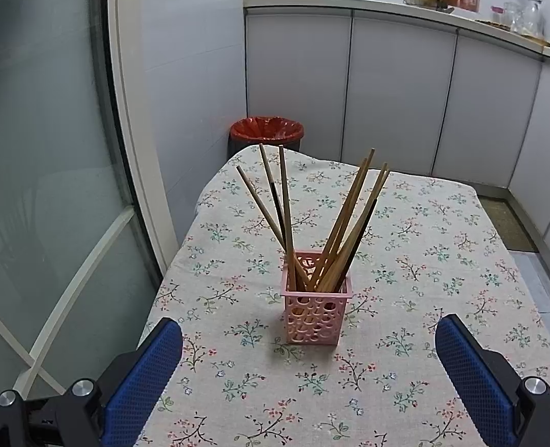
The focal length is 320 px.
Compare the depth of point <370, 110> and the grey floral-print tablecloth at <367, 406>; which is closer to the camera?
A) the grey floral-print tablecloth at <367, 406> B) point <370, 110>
A) the grey floral-print tablecloth at <367, 406>
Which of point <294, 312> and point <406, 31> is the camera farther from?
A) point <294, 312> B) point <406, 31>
B) point <406, 31>
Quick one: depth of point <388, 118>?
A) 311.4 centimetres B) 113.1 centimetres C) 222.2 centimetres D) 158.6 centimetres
B) 113.1 centimetres
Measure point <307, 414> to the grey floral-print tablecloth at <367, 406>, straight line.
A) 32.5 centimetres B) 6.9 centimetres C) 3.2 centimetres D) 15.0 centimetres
B) 6.9 centimetres
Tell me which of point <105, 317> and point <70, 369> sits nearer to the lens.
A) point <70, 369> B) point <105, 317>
A) point <70, 369>
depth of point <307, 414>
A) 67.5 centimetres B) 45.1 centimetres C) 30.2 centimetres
C) 30.2 centimetres
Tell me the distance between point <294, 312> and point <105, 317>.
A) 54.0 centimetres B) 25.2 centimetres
B) 25.2 centimetres
